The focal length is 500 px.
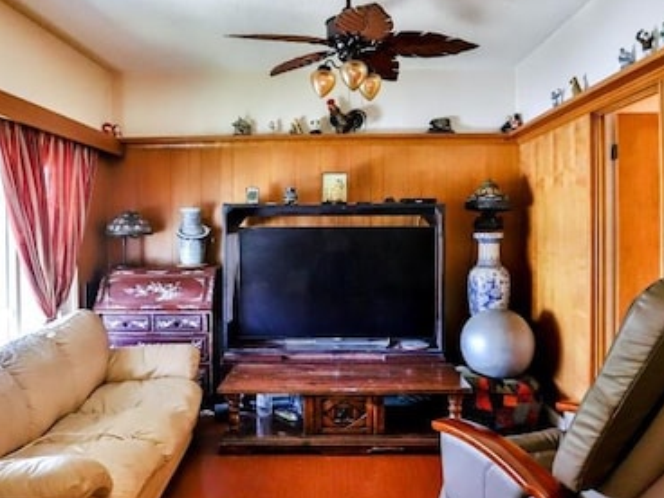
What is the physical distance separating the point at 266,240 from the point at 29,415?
6.03 feet

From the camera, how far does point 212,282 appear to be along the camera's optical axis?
354cm

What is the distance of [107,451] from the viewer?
80.6 inches

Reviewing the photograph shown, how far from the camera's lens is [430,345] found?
140 inches

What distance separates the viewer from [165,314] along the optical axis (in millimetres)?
3468

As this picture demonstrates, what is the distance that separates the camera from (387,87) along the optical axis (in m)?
3.86

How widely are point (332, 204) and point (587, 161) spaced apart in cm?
163

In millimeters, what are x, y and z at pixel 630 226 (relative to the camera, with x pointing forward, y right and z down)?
(2842, 1674, -130)

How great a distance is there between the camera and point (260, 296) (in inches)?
141

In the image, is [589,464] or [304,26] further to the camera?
[304,26]

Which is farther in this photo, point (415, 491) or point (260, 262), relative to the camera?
point (260, 262)

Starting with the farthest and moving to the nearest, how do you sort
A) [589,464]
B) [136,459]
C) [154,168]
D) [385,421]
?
[154,168] > [385,421] > [136,459] > [589,464]

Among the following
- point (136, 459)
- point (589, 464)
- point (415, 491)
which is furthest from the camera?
point (415, 491)

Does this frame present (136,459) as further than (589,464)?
Yes

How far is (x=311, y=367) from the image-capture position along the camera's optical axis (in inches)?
130

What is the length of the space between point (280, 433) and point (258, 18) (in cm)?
250

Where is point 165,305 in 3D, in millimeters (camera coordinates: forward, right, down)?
(3472, -1184, 399)

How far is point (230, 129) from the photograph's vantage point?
12.7ft

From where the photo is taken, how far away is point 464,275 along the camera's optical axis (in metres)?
3.93

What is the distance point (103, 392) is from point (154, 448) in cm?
79

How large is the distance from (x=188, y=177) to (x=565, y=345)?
116 inches

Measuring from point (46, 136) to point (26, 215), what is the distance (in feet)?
1.73

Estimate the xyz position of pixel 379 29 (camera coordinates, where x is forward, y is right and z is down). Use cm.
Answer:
(208, 20, -93)
